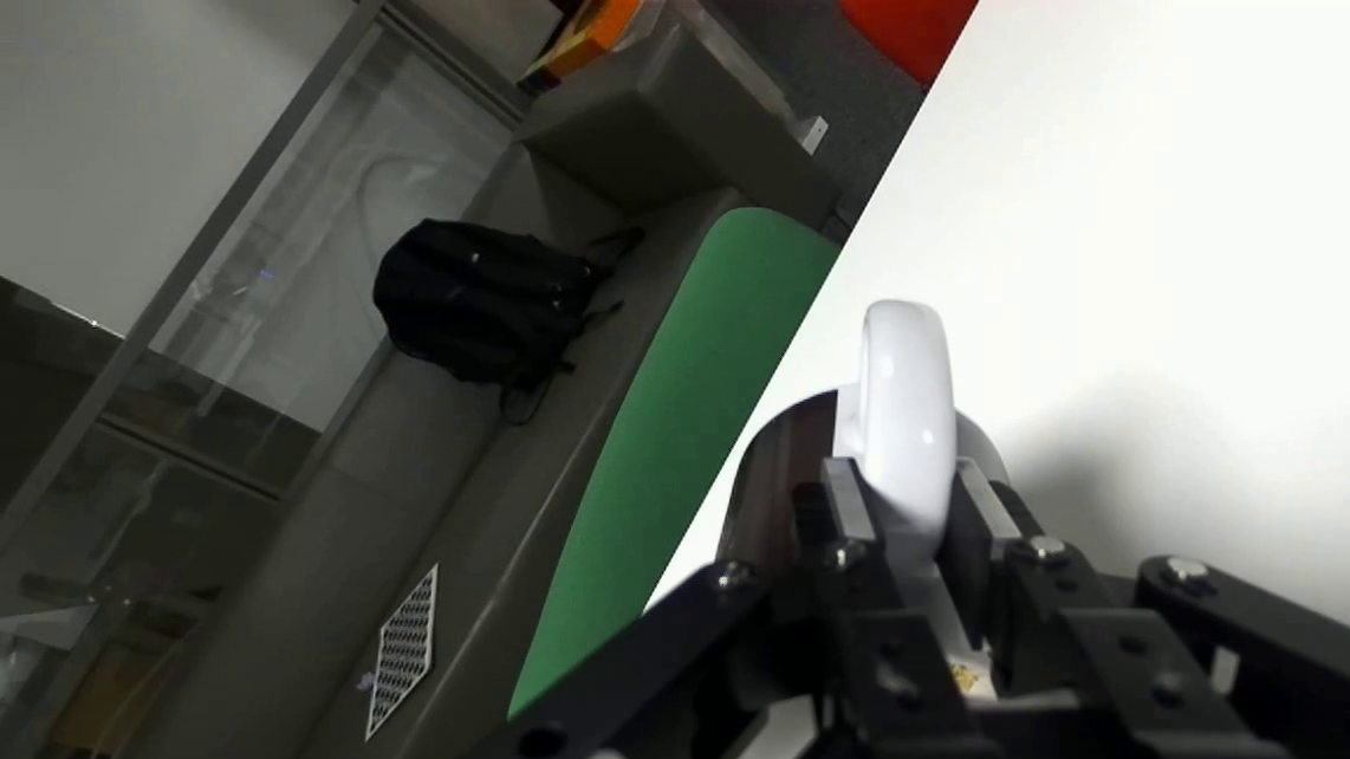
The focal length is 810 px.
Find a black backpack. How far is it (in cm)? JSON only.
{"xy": [491, 300], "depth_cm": 174.9}
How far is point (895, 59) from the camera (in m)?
0.74
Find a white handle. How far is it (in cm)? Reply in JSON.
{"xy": [909, 403], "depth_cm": 16.0}
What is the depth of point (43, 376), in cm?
202.0
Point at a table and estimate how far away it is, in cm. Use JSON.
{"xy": [1241, 177], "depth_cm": 36.1}
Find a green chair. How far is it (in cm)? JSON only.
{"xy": [692, 415], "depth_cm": 62.9}
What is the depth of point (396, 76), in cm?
230.8
